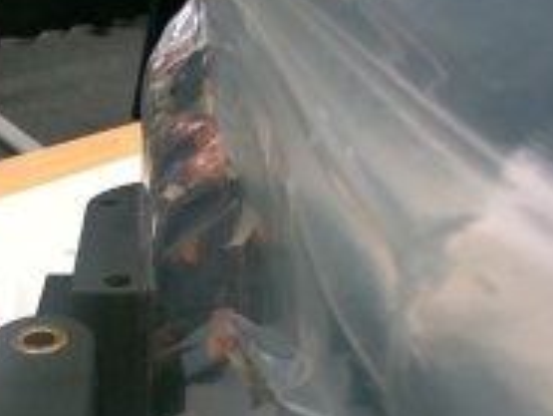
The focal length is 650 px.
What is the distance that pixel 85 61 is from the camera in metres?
2.318

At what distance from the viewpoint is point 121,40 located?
257.2cm

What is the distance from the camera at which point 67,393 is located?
0.063 m

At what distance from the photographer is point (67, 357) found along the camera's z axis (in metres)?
0.069

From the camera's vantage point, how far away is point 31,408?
0.196 feet

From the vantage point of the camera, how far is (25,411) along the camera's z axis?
0.059m

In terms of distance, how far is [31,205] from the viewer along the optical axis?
429 millimetres

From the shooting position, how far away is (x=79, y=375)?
0.066 meters
